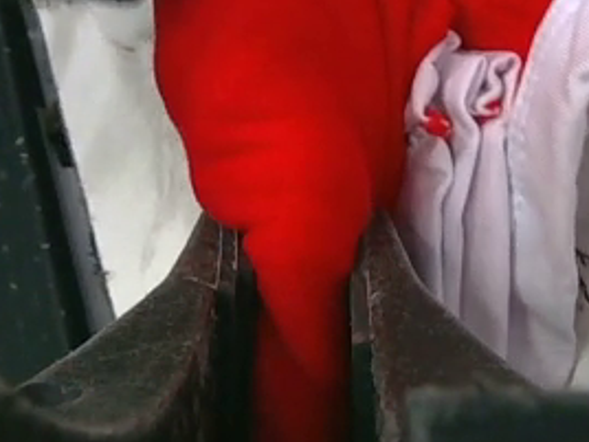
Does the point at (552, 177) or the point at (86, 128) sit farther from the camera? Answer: the point at (86, 128)
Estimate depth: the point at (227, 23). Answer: 12.5 centimetres
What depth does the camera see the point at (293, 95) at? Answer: 12.2 centimetres
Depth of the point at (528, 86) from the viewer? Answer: 12.8 centimetres
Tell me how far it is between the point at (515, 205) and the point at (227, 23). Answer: 5.1 centimetres
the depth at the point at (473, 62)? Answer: 13.7 centimetres
